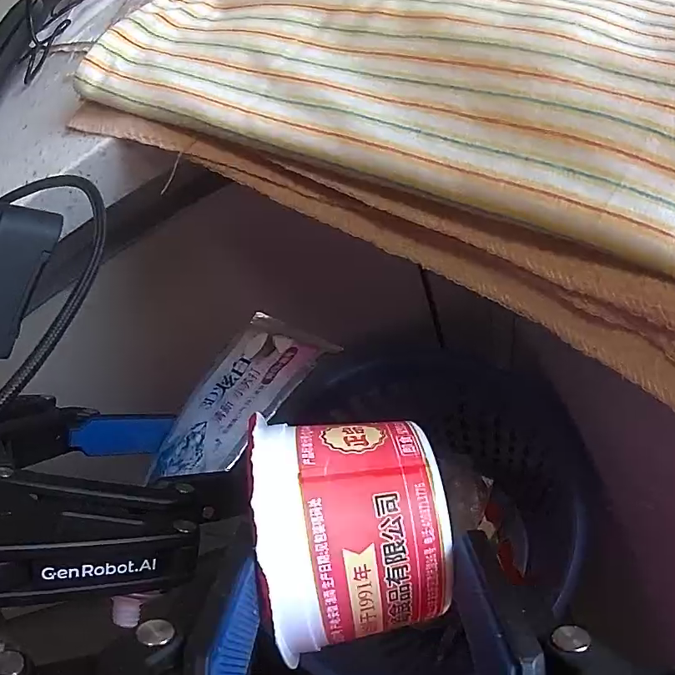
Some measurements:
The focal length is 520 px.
| the cup located at (361, 533) width (real) | 0.044 meters |
| the striped cloth located at (520, 74) to the cup located at (361, 533) dist | 0.129 meters |
